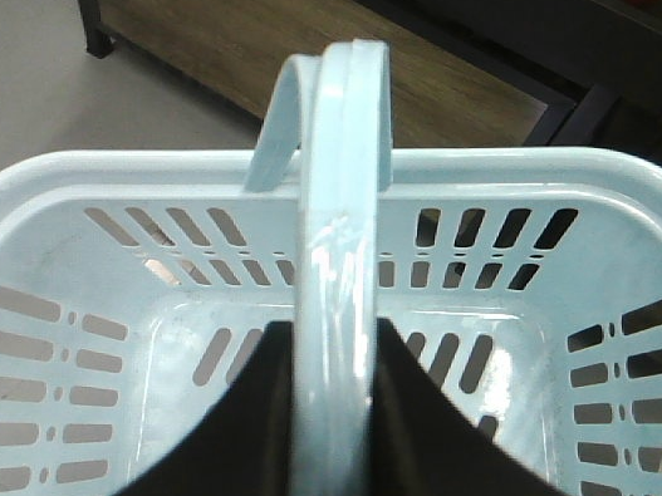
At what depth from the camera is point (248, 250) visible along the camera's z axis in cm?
28.6

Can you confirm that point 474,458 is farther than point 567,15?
No

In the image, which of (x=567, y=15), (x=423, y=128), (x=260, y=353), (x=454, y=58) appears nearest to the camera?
(x=260, y=353)

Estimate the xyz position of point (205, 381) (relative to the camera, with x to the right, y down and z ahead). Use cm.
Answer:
(-6.7, 7.2, 34.1)

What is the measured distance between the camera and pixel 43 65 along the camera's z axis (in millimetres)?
1458

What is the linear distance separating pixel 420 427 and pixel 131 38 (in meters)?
1.462

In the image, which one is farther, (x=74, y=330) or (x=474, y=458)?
(x=74, y=330)

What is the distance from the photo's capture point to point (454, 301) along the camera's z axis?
334 millimetres

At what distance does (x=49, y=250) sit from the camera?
0.253m

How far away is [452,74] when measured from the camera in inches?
38.91

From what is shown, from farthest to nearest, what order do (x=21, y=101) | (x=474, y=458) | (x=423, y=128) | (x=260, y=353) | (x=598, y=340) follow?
(x=21, y=101), (x=423, y=128), (x=598, y=340), (x=260, y=353), (x=474, y=458)

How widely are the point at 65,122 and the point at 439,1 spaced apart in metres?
0.934

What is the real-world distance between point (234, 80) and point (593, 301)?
114.1cm

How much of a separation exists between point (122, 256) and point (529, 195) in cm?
18.3

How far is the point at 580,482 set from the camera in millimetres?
298

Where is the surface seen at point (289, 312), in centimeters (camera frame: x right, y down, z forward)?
(-2.4, 3.7, 36.2)

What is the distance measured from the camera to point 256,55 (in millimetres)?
1203

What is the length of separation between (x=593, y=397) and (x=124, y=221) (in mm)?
217

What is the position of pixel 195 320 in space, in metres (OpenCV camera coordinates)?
(-0.075, 0.040, 0.348)

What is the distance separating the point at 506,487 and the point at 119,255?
0.247m

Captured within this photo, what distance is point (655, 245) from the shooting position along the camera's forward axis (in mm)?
212

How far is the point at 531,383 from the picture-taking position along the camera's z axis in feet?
1.057

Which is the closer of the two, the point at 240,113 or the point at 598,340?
the point at 598,340
